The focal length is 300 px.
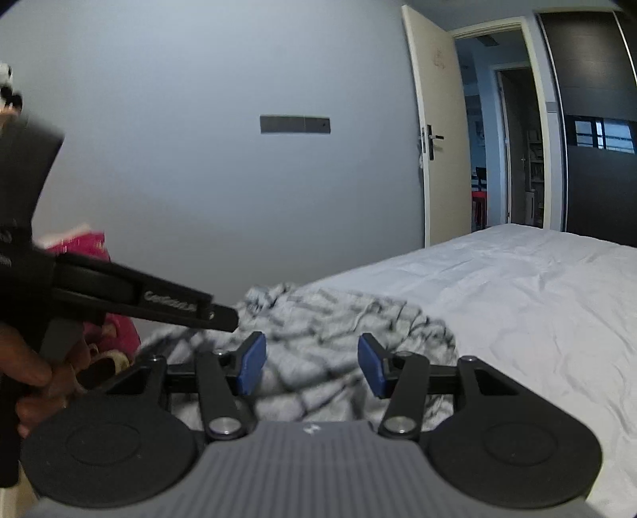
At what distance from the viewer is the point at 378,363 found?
3.67 inches

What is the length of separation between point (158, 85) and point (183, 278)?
0.91 m

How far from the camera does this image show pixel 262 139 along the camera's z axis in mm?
1334

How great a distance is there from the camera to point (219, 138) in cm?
122.9

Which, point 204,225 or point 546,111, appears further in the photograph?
point 546,111

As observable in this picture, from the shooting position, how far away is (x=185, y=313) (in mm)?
123

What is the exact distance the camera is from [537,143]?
3.12 m

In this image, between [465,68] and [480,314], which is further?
[465,68]

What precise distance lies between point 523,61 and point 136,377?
394.2 cm

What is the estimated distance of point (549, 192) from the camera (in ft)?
5.62

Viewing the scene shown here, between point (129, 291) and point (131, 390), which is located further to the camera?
point (129, 291)

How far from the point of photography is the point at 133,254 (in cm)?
113.7

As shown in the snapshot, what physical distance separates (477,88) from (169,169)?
3.62 meters

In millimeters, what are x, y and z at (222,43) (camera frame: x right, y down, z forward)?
(-445, -1087, 1094)

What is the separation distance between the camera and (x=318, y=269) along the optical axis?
5.472ft

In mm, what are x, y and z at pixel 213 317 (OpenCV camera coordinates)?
(-48, 24, 135)

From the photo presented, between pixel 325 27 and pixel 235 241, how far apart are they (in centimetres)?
135.1

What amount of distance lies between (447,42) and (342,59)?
51.84 inches

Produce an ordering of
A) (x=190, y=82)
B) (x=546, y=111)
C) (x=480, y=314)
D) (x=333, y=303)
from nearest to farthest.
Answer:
(x=333, y=303)
(x=480, y=314)
(x=190, y=82)
(x=546, y=111)

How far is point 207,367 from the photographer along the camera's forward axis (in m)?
0.08

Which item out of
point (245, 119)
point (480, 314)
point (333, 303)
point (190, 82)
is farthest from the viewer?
point (245, 119)

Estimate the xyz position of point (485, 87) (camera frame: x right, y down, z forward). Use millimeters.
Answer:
(2065, -2170, 2664)

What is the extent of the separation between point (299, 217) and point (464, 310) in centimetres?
114.4
